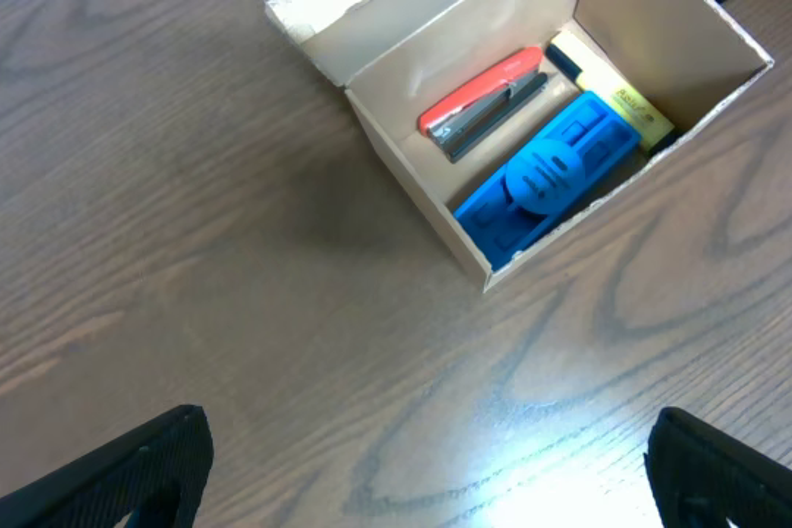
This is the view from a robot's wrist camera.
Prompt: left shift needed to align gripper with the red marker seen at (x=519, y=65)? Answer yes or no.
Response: no

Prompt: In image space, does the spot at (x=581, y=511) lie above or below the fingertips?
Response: below

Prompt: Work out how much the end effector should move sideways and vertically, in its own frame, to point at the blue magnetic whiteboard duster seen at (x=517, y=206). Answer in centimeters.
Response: 6.2 cm to the right and 3.4 cm down

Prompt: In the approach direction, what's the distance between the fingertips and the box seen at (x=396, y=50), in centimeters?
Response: 21.9 cm

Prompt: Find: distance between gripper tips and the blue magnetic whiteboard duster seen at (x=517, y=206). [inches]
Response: 9.7 in

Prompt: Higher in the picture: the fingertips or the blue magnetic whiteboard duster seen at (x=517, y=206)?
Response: the blue magnetic whiteboard duster seen at (x=517, y=206)

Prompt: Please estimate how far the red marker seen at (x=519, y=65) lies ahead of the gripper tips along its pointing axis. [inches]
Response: 11.9 in

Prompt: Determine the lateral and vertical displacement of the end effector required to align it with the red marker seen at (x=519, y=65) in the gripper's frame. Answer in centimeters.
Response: 6.9 cm to the right and 5.0 cm up

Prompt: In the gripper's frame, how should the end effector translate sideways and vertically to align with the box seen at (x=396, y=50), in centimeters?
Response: 1.5 cm to the left and 6.3 cm up

